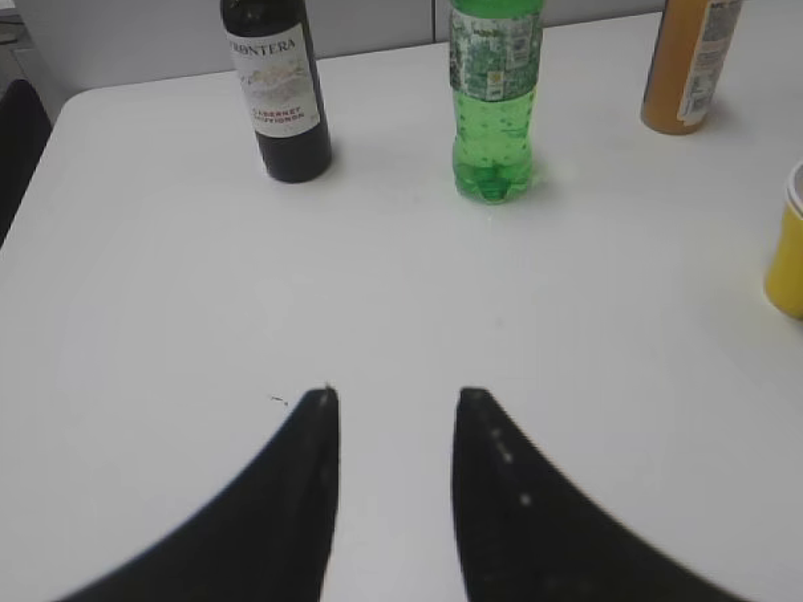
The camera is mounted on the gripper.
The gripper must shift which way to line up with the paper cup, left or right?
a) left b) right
b
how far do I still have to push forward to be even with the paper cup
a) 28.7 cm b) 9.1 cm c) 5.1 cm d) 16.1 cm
a
